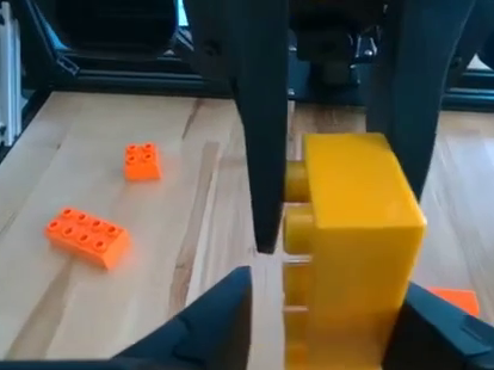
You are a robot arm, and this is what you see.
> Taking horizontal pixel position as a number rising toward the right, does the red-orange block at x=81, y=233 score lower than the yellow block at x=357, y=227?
yes
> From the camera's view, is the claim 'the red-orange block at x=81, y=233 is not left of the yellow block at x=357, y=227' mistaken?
yes
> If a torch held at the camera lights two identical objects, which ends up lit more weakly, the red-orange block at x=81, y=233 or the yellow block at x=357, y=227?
the red-orange block
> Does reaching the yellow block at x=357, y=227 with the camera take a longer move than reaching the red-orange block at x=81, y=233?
no
